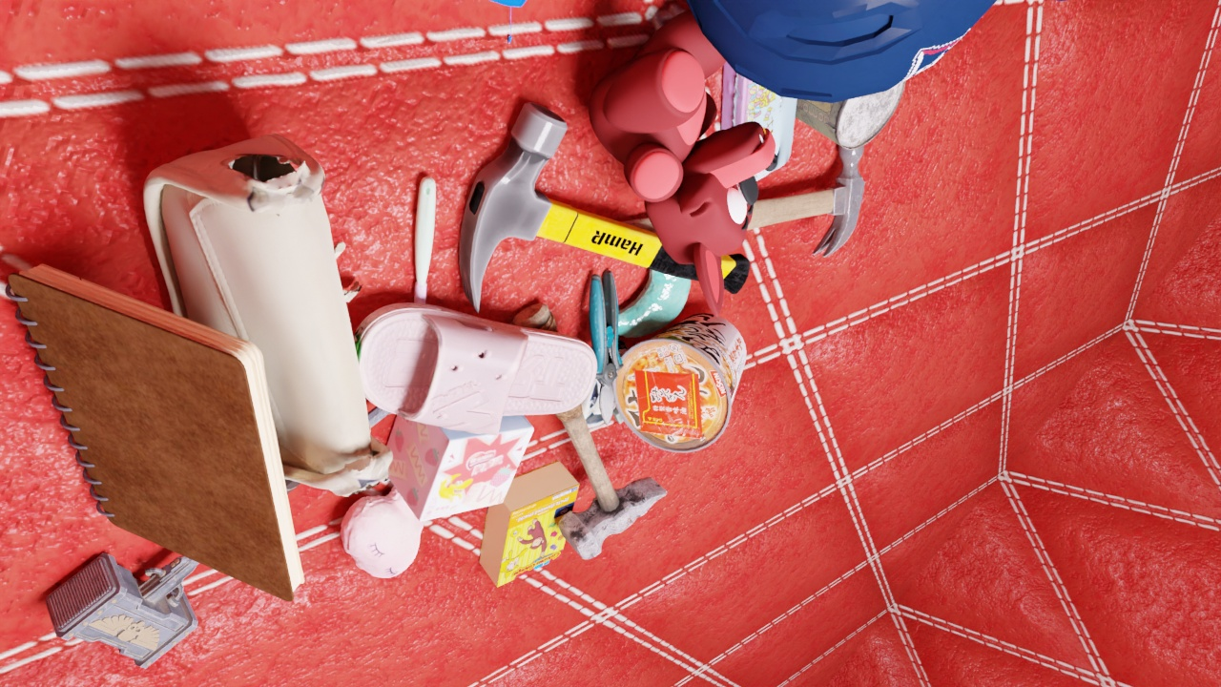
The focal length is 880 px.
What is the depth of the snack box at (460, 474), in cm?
78.6
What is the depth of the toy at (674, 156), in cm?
68.4
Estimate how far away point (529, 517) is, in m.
0.958
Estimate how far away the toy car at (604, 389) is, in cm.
91.6
